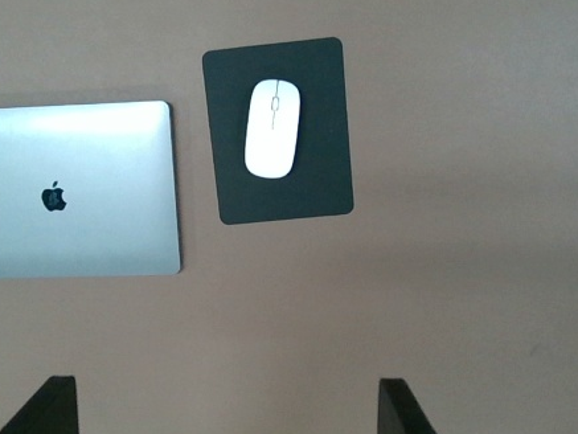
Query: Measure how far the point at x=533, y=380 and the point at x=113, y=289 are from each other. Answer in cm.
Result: 55.6 cm
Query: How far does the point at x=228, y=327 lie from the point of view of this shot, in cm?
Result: 65.8 cm
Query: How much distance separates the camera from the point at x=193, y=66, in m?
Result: 0.596 m
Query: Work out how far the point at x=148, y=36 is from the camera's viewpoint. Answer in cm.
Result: 58.8 cm
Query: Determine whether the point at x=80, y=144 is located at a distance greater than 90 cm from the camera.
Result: nope
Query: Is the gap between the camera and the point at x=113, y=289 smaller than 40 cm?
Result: nope
